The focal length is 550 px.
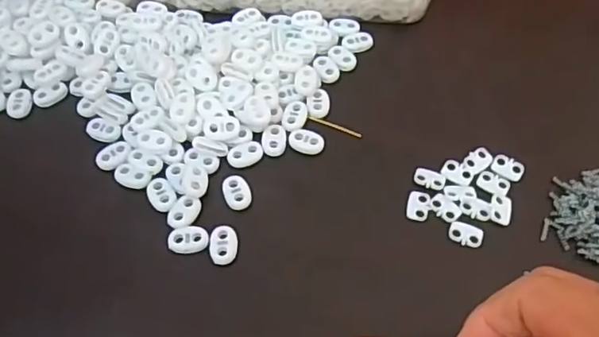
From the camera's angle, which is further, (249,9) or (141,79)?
(249,9)

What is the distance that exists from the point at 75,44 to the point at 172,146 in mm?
111

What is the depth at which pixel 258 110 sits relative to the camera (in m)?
0.338

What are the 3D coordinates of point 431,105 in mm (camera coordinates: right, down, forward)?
(88, -42, 361)

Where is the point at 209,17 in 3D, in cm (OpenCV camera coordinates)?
(-6.8, -11.4, 41.2)

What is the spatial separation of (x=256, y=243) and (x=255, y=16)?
0.176 m

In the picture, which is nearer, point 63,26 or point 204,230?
point 204,230

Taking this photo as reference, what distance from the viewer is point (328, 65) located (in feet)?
1.241

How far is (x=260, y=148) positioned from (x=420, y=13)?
16.3cm

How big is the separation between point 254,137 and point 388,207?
0.312ft

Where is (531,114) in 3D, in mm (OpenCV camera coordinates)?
(154, -36, 363)

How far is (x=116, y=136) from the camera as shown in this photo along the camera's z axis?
1.142ft

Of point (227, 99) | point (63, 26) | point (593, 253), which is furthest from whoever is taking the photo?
point (63, 26)

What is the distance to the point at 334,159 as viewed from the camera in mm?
344

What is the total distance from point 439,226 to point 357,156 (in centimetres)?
6.7

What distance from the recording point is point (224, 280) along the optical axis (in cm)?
30.0

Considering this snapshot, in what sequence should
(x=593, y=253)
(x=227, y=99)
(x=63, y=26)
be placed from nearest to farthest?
(x=593, y=253)
(x=227, y=99)
(x=63, y=26)

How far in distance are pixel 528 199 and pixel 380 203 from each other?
88 mm

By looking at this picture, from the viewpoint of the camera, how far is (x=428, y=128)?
351 mm

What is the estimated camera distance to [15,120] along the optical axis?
14.17 inches

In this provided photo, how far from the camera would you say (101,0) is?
406mm

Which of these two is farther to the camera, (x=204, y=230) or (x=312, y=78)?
(x=312, y=78)

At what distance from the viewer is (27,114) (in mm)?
362
